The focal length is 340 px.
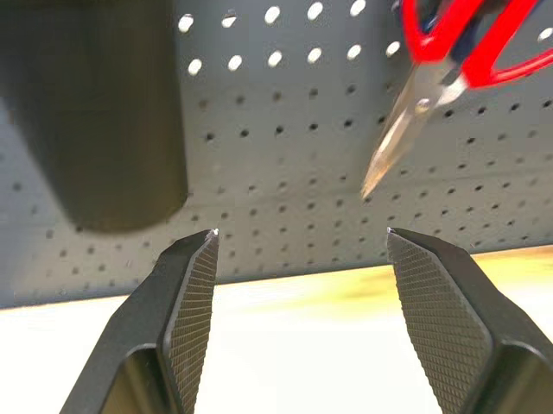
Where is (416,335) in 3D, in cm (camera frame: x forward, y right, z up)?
(8.5, 3.5, -3.2)

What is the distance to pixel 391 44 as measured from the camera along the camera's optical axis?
190mm

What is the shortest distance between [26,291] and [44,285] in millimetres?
19

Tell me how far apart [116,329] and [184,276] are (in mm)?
17

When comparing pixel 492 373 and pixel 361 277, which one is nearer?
pixel 492 373

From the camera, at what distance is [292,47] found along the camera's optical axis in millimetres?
188

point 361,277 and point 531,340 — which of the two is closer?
point 531,340

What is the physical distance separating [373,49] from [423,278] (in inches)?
6.13

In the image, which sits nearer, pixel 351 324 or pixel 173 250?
pixel 173 250

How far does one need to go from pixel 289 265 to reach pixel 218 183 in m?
0.116

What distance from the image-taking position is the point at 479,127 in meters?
0.236

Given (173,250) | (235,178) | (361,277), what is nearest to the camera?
(173,250)

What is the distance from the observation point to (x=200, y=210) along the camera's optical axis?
269 millimetres

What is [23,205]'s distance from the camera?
0.831ft

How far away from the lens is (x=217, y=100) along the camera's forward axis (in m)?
0.206

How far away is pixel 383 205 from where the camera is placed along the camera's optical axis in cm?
28.1

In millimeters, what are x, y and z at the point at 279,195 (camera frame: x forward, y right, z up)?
(264, 3, 10)

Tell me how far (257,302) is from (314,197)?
0.109m

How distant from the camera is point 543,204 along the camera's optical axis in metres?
0.296

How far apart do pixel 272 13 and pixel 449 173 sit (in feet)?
0.587

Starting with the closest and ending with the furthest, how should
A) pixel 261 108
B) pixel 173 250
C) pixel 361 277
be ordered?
1. pixel 173 250
2. pixel 261 108
3. pixel 361 277

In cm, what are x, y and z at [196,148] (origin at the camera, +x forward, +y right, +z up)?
(22.8, -5.3, 4.0)

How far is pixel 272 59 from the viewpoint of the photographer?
0.192m
